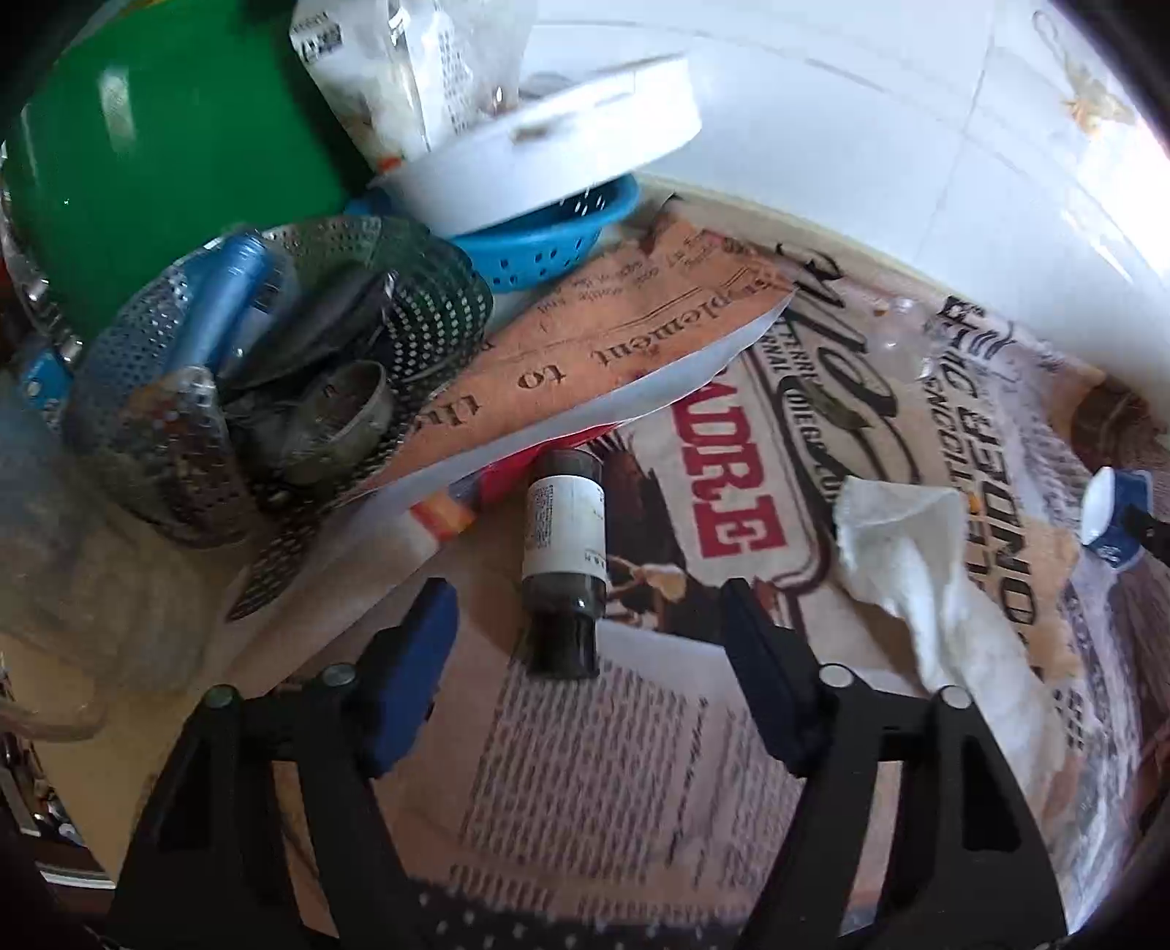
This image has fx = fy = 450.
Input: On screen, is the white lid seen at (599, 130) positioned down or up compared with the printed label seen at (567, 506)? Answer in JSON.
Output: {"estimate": "up"}
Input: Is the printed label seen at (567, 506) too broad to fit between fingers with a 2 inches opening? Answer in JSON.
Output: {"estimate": false}
